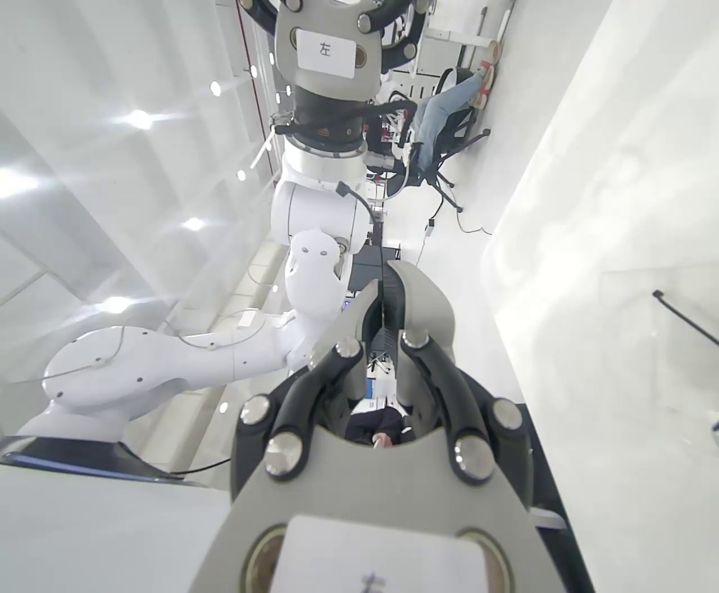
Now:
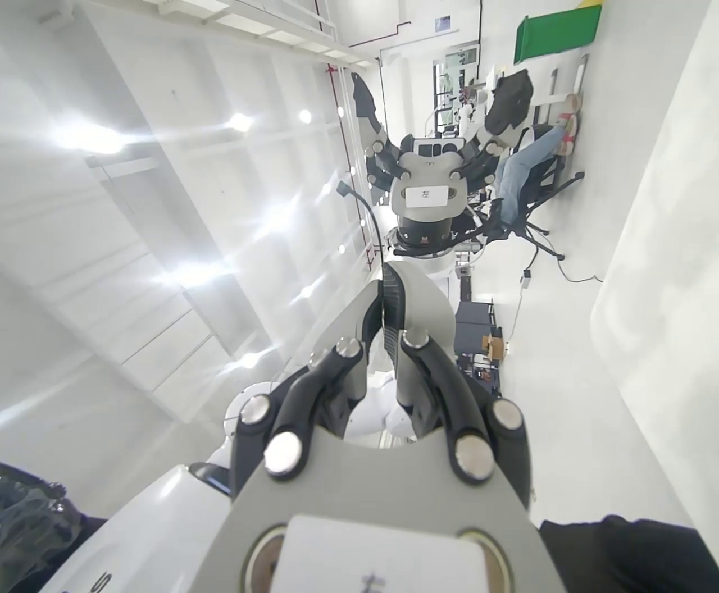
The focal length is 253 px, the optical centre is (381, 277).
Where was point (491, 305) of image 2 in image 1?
[398, 250]
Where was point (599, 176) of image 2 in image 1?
[501, 136]
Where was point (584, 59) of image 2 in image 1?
[511, 4]
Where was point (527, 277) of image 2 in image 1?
[431, 226]
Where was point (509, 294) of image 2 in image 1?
[414, 241]
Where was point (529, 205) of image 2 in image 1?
[442, 155]
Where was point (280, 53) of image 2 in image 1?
out of view
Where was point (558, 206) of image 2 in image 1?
[465, 160]
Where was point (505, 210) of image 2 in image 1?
[421, 156]
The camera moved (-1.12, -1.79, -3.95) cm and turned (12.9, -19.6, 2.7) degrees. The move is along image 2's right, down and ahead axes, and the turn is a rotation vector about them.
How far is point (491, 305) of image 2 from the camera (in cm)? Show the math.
Same point in image 1: (398, 250)
Lens distortion: small
Corrected for the turn = (398, 250) rotated by (-12.9, 19.6, -2.7) degrees = (491, 305)
Parallax in x = 491 - 491 = 0 px, too small to triangulate
Estimated depth ~ 487.0 cm
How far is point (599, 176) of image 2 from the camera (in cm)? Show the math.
Same point in image 1: (501, 136)
Lens distortion: small
Corrected for the turn = (501, 136) rotated by (-12.9, 19.6, -2.7) degrees = (603, 171)
Parallax in y = 171 - 176 = -5 px, too small to triangulate
Estimated depth ~ 162.1 cm
